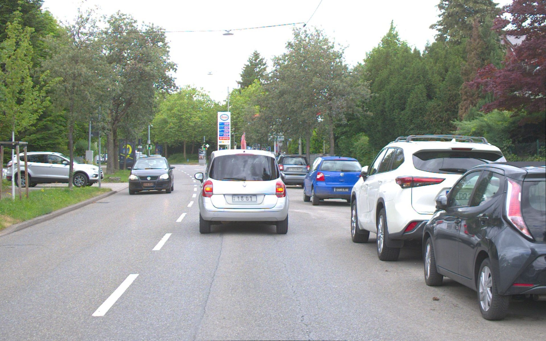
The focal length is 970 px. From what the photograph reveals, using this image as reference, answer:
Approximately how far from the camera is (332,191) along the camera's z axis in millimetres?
28556

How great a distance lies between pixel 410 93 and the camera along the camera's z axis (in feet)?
148

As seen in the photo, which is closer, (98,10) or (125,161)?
(98,10)

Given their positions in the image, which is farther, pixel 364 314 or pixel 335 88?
pixel 335 88

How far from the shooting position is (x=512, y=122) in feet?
102

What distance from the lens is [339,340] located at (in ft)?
26.9

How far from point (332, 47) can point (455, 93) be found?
21.2 feet

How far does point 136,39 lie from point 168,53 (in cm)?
215

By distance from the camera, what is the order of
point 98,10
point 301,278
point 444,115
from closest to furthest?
point 301,278 < point 98,10 < point 444,115

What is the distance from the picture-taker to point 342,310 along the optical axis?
972cm

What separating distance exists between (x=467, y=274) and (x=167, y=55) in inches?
2078

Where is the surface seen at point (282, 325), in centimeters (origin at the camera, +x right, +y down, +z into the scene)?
(10, 142, 875)

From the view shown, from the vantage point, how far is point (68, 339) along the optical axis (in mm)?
8230

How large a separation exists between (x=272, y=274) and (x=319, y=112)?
108 ft

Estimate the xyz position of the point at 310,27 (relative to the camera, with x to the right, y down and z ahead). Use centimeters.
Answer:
(220, -784, 5516)

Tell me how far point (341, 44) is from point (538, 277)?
37.5 metres

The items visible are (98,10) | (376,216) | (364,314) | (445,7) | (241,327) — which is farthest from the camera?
(445,7)

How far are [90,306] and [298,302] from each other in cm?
216

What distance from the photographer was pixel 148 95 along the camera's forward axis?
2374 inches

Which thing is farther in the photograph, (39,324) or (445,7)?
(445,7)

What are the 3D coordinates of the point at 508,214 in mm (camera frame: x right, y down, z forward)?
(2179, 432, 8963)

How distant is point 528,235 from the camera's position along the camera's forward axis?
325 inches

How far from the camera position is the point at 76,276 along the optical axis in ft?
41.1
